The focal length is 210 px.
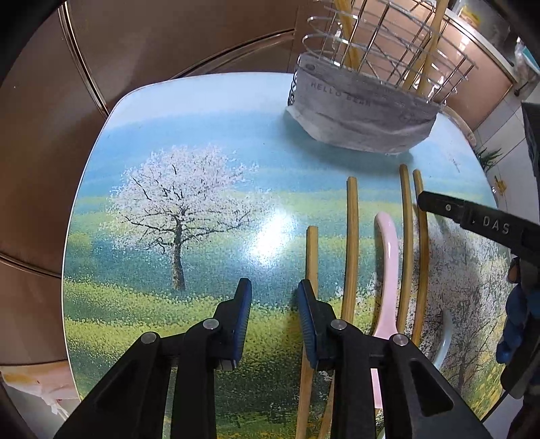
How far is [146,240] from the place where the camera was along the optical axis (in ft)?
0.485

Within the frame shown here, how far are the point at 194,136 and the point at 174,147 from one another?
0.023m

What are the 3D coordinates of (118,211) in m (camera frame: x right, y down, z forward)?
(-0.144, -0.018, 0.152)

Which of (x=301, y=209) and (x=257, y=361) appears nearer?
(x=257, y=361)

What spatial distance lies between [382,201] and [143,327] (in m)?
0.243

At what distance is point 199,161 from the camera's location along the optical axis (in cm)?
17.7

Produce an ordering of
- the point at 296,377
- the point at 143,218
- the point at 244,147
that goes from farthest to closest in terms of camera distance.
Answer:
the point at 244,147 > the point at 143,218 > the point at 296,377

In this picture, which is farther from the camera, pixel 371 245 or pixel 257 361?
pixel 371 245

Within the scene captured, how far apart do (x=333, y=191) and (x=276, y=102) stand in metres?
0.134

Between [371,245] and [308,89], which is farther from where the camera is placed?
[371,245]

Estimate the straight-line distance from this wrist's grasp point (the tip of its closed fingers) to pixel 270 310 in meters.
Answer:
0.026

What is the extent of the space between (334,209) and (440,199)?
0.111m

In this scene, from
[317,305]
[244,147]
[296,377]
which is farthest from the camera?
[244,147]

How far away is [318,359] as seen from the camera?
63mm

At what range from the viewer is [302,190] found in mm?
178

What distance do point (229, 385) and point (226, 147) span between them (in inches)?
8.12

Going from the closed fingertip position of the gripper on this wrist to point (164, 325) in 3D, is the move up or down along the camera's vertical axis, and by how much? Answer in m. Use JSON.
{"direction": "down", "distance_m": 0.037}

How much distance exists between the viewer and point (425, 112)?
0.132 m

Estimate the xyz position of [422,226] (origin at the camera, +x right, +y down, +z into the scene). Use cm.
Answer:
(15.8, -0.4, 18.1)

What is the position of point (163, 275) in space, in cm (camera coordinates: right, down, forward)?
(-8.6, 3.5, 14.1)

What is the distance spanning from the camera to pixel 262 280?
15.0 centimetres

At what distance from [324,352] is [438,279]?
0.184m

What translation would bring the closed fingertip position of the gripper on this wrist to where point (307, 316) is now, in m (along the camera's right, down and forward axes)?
(0.015, 0.004, -0.043)

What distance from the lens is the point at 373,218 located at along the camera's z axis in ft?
0.584

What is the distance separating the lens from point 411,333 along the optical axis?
0.473 feet

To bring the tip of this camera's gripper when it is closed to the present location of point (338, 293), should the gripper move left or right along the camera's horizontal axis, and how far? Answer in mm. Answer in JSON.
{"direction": "right", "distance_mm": 50}

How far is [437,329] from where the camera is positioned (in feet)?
0.480
